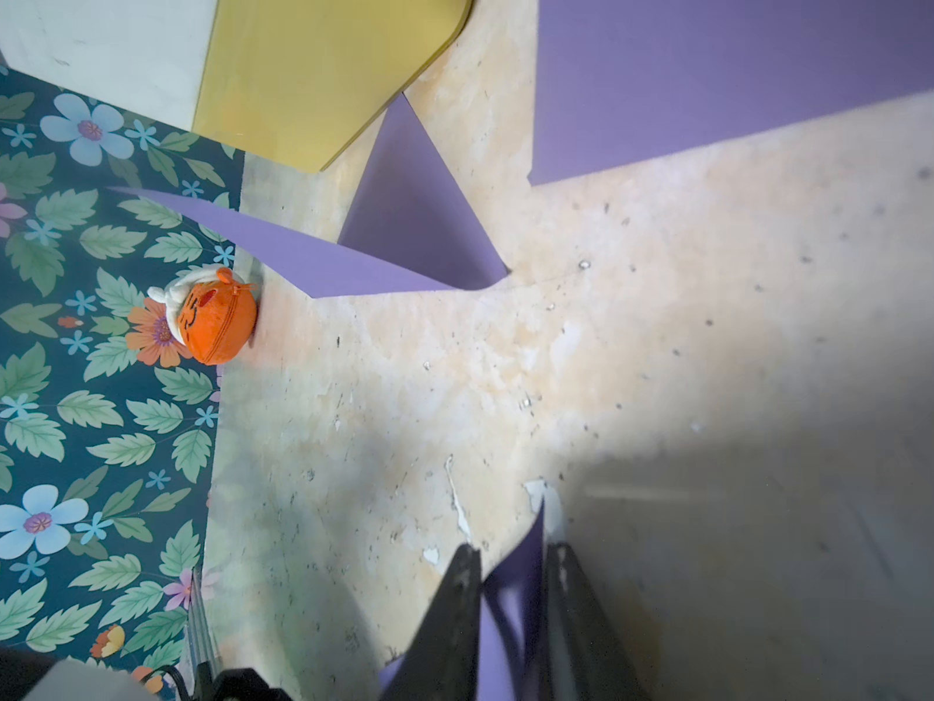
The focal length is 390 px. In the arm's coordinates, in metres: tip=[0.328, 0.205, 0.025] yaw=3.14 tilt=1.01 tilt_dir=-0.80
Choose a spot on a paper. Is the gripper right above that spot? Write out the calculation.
Paper: at (660, 76)
Spot straight below the gripper: (543, 553)
Gap right in the image ≈ 0.040 m
Gap up in the image ≈ 0.109 m
Image right, in the arm's axes = (cos(yaw), sin(yaw)) = (cos(3.14), sin(3.14)) = (-1.000, 0.002)
Image up, in the arm's axes = (-sin(yaw), cos(yaw)) = (-0.002, -1.000)
Move = gap right * image right + gap up * image up = 0.040 * (-1.000, 0.002) + 0.109 * (-0.002, -1.000) = (-0.040, -0.109) m
New position = tip + move = (0.328, 0.205) + (-0.040, -0.109) = (0.288, 0.096) m
Length of the move = sqrt((-0.040)^2 + (-0.109)^2) = 0.116 m
Lined up (within 0.02 m)? 0.116 >= 0.02, so no
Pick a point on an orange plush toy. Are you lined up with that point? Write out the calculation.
Orange plush toy: at (208, 300)
Spot straight below the gripper: (543, 553)
Gap right in the image ≈ -0.410 m
Gap up in the image ≈ 0.143 m
Image right, in the arm's axes = (cos(yaw), sin(yaw)) = (cos(3.14), sin(3.14)) = (-1.000, 0.002)
Image up, in the arm's axes = (-sin(yaw), cos(yaw)) = (-0.002, -1.000)
Move = gap right * image right + gap up * image up = -0.410 * (-1.000, 0.002) + 0.143 * (-0.002, -1.000) = (0.410, -0.144) m
New position = tip + move = (0.328, 0.205) + (0.410, -0.144) = (0.738, 0.061) m
Length of the move = sqrt(0.410^2 + (-0.144)^2) = 0.435 m
Lined up (within 0.02 m)? 0.435 >= 0.02, so no
